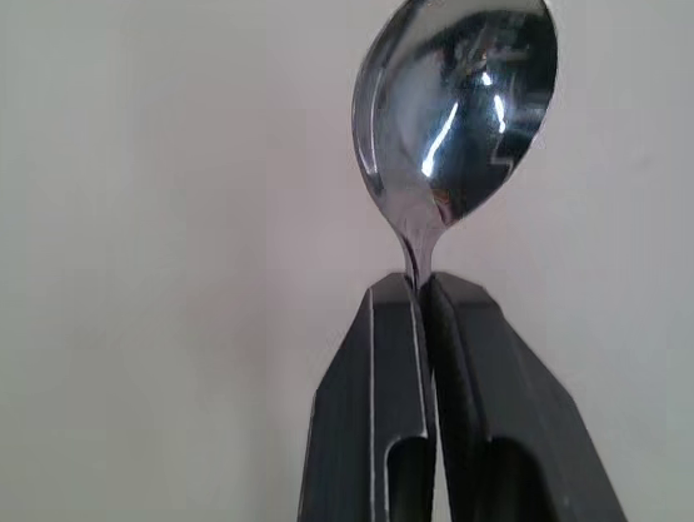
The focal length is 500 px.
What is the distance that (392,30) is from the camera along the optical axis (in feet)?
0.316

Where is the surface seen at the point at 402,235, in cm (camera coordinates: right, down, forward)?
(1.1, -0.5, 9.9)

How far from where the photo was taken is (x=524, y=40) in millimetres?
97

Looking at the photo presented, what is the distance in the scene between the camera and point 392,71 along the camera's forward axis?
97mm

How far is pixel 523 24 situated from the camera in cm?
9.7

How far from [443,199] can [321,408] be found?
0.053 metres

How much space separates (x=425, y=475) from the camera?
0.206 feet

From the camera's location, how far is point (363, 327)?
0.250 ft

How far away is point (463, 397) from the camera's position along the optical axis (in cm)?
6.6

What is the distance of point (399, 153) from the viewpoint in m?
0.099

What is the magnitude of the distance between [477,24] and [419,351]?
66mm

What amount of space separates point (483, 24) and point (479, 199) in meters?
0.035

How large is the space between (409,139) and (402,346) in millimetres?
46

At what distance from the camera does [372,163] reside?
0.325ft

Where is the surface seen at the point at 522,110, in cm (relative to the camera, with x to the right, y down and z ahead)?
(3.6, -3.0, 10.0)

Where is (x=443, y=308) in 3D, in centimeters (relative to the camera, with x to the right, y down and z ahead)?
(1.6, 0.8, 8.0)

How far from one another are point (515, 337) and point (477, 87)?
5.3 centimetres
